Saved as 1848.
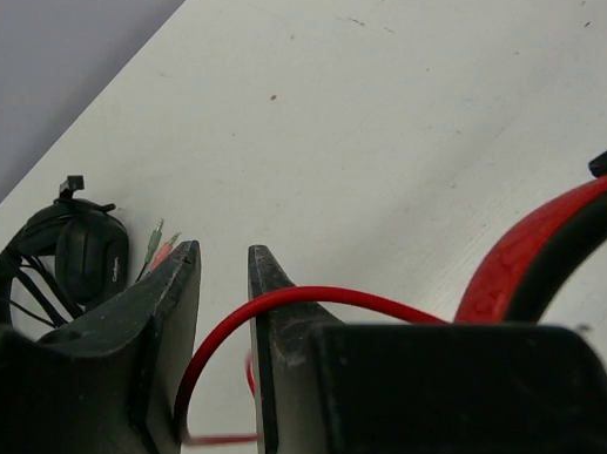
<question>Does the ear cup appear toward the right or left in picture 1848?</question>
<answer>Left.</answer>
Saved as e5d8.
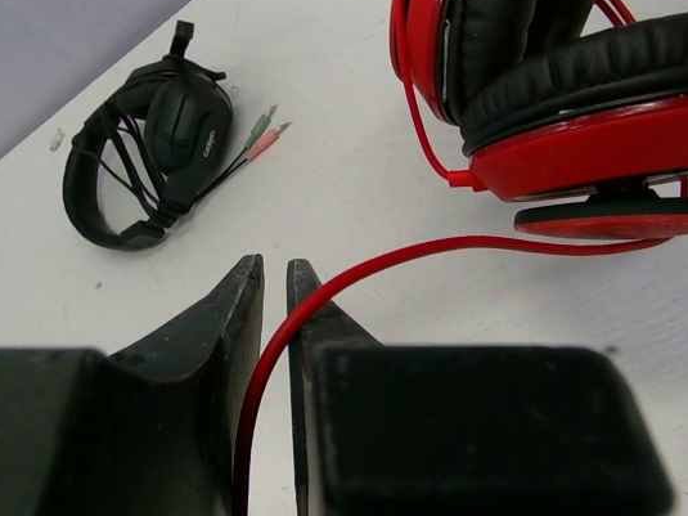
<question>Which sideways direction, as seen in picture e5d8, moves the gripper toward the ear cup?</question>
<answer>Right.</answer>
